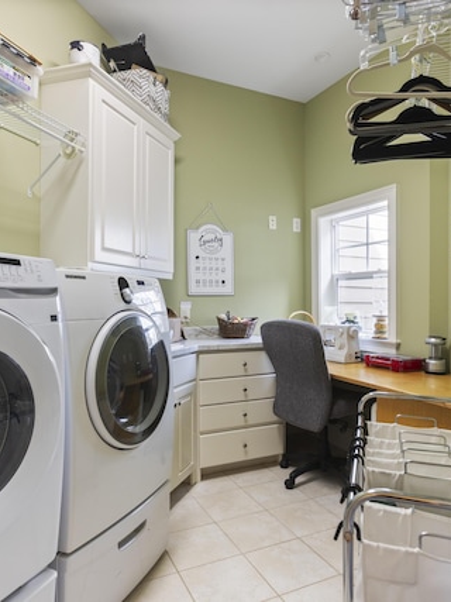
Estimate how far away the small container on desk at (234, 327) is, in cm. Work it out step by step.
Edges: (217, 326), (255, 328)
True size ≈ 28.1 cm
Apparent size = √((255 - 217)² + (328 - 326)²) = 38 px
Focal length ≈ 370 px
Distance from the camera = focal length · true size / apparent size = 370 · 28.1 / 38 = 273.6 cm
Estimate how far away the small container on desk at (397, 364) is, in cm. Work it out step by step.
Edges: (363, 361), (424, 365)
True size ≈ 37.3 cm
Apparent size = √((424 - 363)² + (365 - 361)²) = 61 px
Distance from the camera = focal length · true size / apparent size = 370 · 37.3 / 61 = 226.2 cm
